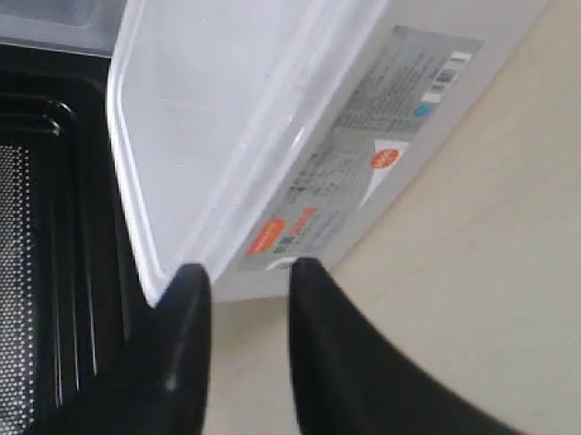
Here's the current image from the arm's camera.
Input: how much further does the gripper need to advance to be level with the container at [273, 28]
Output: 0.072 metres
